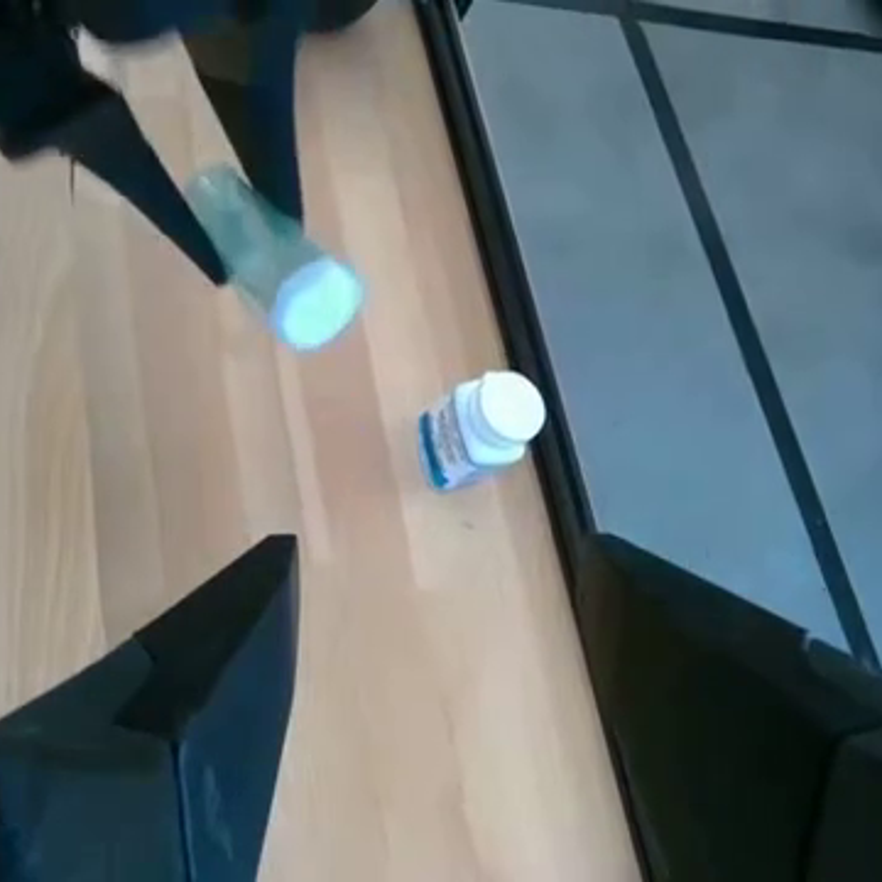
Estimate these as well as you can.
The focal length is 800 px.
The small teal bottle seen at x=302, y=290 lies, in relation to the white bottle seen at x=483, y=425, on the left side of it in the image.
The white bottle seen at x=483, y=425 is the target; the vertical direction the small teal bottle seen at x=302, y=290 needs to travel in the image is down.
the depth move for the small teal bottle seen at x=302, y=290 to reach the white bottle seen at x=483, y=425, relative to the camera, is farther
